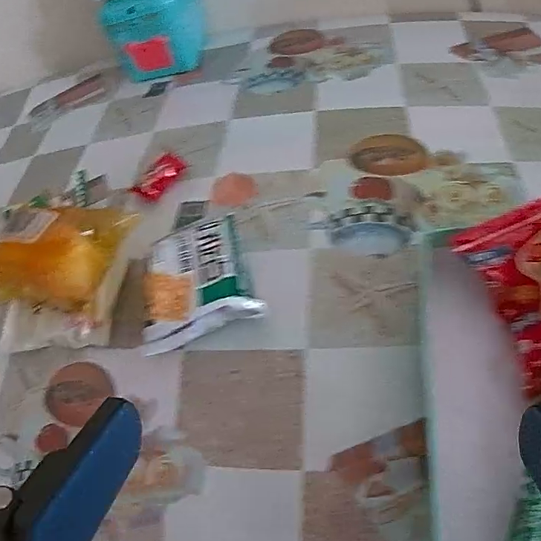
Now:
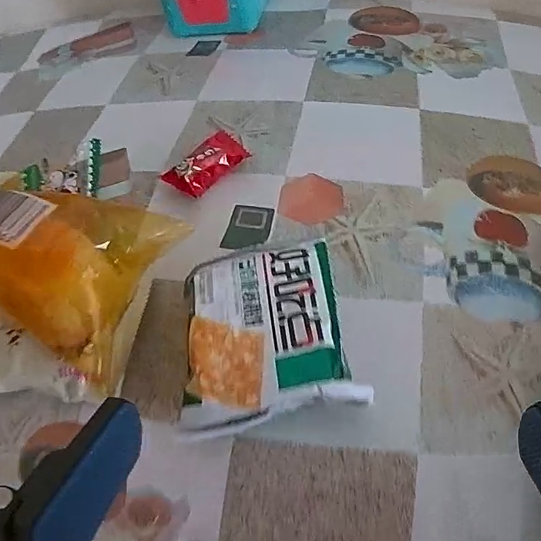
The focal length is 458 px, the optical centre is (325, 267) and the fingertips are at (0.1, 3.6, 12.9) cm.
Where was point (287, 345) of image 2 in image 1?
[205, 280]
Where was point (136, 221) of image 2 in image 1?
[110, 217]
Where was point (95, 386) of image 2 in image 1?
[93, 331]
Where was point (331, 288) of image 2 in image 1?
[235, 243]
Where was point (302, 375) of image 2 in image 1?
[214, 296]
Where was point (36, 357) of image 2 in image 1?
[52, 317]
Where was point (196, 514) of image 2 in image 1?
[160, 408]
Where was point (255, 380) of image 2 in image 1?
[186, 304]
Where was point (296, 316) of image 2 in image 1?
[211, 262]
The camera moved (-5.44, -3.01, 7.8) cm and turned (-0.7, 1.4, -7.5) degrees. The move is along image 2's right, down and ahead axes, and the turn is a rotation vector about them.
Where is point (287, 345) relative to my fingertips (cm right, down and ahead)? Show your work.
In image 1: (205, 280)
Lens distortion: small
With the camera's turn undone = (205, 280) rotated by (0.7, -1.4, 7.5) degrees = (193, 258)
Shift in x = 193 − 287 = -94 px
Pixels from centre = 193 − 325 = -132 px
Depth = (focal length × move right − pixels from centre × move ahead) / shift = (458 × (-5.44) − (-132) × 7.8) / (-94) = (-2491.52 − (-1029.6)) / (-94) = -1461.92 / (-94) = 15.6 cm
Right of the camera = (x − centre x) × depth / focal length = (287 − 325) × 15.6 / 458 = -1.3 cm
Down from the camera = (y − centre y) × depth / focal length = (345 − 267) × 15.6 / 458 = 2.7 cm
Offset = (right, down, depth) − fingertips = (-1.3, 2.7, 15.6) − (0.1, 3.6, 12.9) = (-1.4, -0.9, 2.7) cm
Is that point where the fingertips would close? no
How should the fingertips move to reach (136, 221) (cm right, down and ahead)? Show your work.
In image 1: (110, 217)
Lens distortion: too large to triangulate
Depth ≈ 14.9 cm
Right of the camera ≈ -6.6 cm
Down from the camera ≈ -1.6 cm
Offset = (right, down, depth) − fingertips = (-6.6, -1.6, 14.9) − (0.1, 3.6, 12.9) = (-6.7, -5.2, 2.0) cm
Is that point where the fingertips would close? no
